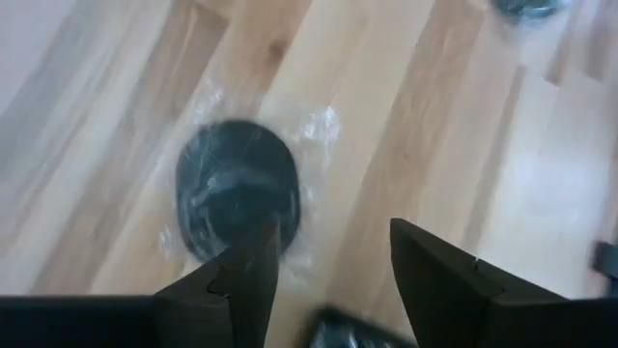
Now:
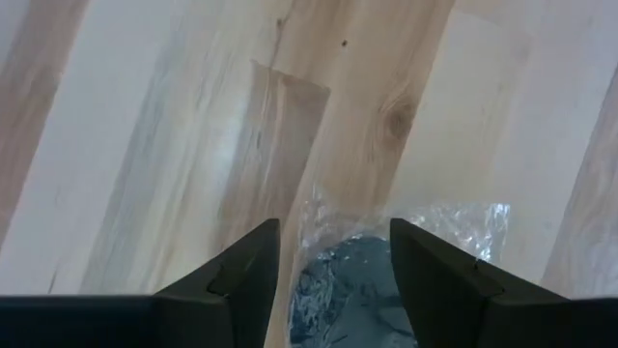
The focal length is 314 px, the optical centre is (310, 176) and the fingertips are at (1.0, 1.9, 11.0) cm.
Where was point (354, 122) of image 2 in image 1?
[245, 45]
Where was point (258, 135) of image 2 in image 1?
[171, 41]
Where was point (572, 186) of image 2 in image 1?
[387, 112]
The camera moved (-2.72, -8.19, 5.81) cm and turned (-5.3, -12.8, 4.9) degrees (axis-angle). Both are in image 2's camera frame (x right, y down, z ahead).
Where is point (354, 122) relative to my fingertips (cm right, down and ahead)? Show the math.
Match in image 1: (245, 45)
Lens distortion: small
Corrected for the turn = (245, 45) rotated by (5.3, 12.8, -4.9) degrees = (302, 16)
Disparity in y = 16 - 122 = -106 px
Pixels from centre = 16 - 176 = -160 px
Depth = (focal length * move down - pixels from centre * move ahead) / disparity = (314 * (-8.19) - (-160) * 5.81) / (-106) = (-2571.66 - (-929.6)) / (-106) = -1642.06 / (-106) = 15.5 cm
Right of the camera = (x - centre x) * depth / focal length = (354 - 310) * 15.5 / 314 = 2.2 cm
Down from the camera = (y - centre y) * depth / focal length = (122 - 176) * 15.5 / 314 = -2.7 cm
From the fingertips = (right, down, depth) - fingertips = (2.2, -2.7, 15.5) - (1.0, 1.9, 11.0) = (1.2, -4.6, 4.5) cm
Between the fingers? no
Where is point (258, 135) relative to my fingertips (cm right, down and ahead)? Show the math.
Match in image 1: (171, 41)
Lens distortion: small
Corrected for the turn = (171, 41) rotated by (5.3, 12.8, -4.9) degrees = (233, 26)
Disparity in y = 26 - 135 = -109 px
Pixels from centre = 26 - 176 = -150 px
Depth = (focal length * move down - pixels from centre * move ahead) / disparity = (314 * (-8.19) - (-150) * 5.81) / (-109) = (-2571.66 - (-871.5)) / (-109) = -1700.16 / (-109) = 15.6 cm
Right of the camera = (x - centre x) * depth / focal length = (258 - 310) * 15.6 / 314 = -2.6 cm
Down from the camera = (y - centre y) * depth / focal length = (135 - 176) * 15.6 / 314 = -2.0 cm
From the fingertips = (right, down, depth) - fingertips = (-2.6, -2.0, 15.6) - (1.0, 1.9, 11.0) = (-3.6, -3.9, 4.6) cm
Between the fingers? no
